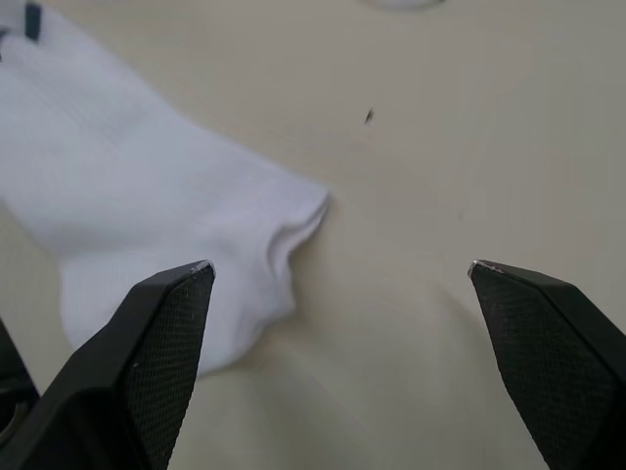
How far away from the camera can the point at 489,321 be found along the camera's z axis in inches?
3.65

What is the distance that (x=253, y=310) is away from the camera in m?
0.126

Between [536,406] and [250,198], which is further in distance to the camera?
[250,198]

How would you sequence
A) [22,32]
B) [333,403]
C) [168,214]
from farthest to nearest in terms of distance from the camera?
1. [22,32]
2. [168,214]
3. [333,403]

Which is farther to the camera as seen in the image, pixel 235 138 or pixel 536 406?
pixel 235 138

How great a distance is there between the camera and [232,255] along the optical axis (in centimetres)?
13.4

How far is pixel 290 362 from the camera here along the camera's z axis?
120 mm

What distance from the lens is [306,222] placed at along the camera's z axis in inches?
5.55

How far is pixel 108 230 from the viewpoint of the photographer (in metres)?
0.139

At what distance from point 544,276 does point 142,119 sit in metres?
0.156

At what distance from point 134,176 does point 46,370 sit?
0.073 metres

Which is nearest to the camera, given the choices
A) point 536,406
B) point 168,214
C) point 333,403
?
point 536,406

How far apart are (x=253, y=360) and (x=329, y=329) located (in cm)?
2.6

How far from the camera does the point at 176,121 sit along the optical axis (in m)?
0.161

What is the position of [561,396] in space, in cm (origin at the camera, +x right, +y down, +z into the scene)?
(4.4, 2.9, 6.6)

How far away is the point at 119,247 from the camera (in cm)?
13.6

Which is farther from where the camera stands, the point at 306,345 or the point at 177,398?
the point at 306,345

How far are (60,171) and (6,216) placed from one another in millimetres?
25

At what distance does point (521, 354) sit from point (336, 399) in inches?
2.24

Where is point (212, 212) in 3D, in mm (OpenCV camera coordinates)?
(-37, -7, 141)

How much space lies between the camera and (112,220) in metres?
0.140

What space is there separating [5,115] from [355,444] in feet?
0.616

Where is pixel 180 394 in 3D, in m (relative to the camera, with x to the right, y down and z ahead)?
(-0.027, 0.032, 0.076)
